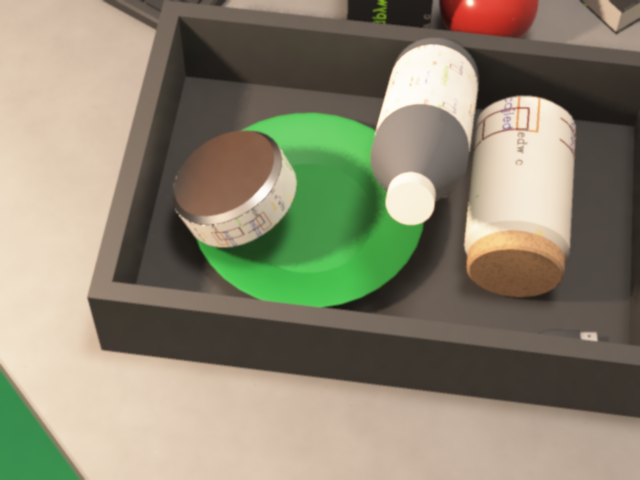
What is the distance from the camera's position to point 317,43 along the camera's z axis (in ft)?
3.469

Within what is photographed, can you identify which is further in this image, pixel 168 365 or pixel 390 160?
pixel 168 365

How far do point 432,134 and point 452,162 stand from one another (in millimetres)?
22

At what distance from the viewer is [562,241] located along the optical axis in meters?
0.968

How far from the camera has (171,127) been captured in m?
1.078

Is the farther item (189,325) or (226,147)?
(226,147)

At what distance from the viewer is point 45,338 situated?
0.992 m

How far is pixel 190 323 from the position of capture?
3.068ft

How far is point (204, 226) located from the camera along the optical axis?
0.969 meters

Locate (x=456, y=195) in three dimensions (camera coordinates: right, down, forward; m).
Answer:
(0.102, -0.033, 1.055)

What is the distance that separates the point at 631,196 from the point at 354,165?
20.9cm

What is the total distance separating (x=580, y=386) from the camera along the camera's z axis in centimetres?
93.5

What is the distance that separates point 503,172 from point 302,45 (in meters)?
0.190

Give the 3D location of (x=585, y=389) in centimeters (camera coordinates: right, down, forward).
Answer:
(17.7, 10.0, 93.7)

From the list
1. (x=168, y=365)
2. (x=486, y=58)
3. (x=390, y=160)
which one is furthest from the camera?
(x=486, y=58)

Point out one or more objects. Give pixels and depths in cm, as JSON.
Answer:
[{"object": "bottle", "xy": [425, 127], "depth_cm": 90.9}, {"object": "jar", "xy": [520, 197], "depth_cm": 96.6}]

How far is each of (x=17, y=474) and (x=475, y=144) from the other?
92.8 cm

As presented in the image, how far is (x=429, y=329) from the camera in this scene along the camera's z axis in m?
0.912
